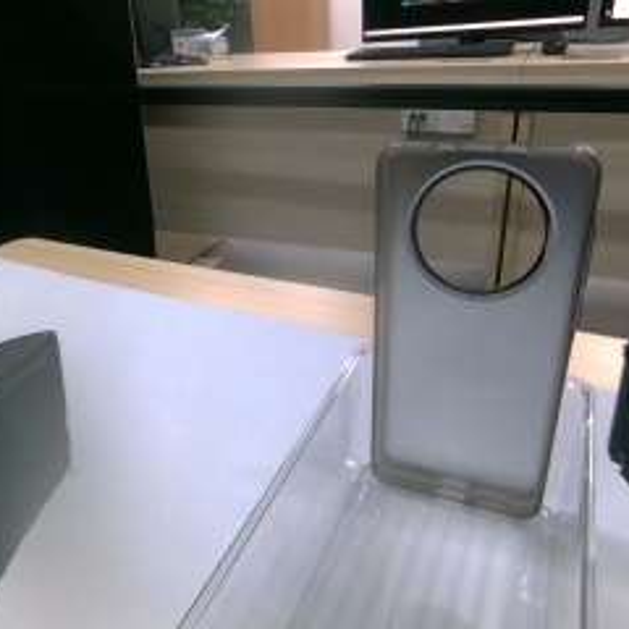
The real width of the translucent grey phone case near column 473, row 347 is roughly 7.7 centimetres.
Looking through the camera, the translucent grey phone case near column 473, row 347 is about 24.0 centimetres away.
